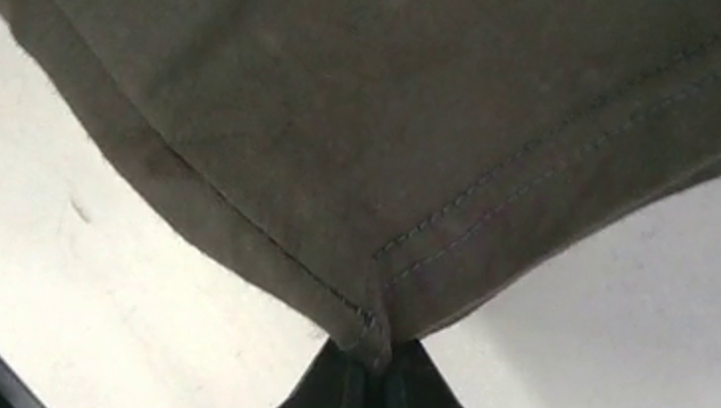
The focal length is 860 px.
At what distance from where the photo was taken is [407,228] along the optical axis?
0.157m

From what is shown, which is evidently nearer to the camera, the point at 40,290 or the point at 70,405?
the point at 40,290

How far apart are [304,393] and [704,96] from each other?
7.6cm

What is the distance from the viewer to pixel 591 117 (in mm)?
140

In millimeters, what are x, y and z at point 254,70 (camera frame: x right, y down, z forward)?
(-18, -23, 153)

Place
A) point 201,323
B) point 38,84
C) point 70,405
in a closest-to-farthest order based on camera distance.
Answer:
point 38,84 → point 201,323 → point 70,405

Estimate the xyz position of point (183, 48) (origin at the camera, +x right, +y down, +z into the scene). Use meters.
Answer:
(-0.031, -0.027, 0.153)

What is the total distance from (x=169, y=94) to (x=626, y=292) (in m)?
0.093

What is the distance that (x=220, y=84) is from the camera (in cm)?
15.6

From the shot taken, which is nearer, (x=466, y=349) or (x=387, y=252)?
(x=387, y=252)

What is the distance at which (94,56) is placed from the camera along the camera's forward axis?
159mm

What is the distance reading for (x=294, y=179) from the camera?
0.161 metres

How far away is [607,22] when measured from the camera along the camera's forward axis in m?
0.132

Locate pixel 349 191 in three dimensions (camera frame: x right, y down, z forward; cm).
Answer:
(-0.2, -0.2, 15.8)

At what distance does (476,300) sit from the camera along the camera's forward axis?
6.09 inches

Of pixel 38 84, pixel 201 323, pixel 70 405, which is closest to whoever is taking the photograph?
pixel 38 84

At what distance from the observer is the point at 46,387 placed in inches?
8.97

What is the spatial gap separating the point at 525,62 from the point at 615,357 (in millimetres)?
68

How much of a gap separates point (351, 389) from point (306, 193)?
56mm

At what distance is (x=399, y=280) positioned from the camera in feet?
0.510

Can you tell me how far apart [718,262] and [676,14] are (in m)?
0.049

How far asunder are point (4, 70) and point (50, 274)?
5.3 cm

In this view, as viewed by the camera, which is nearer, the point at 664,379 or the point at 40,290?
the point at 664,379
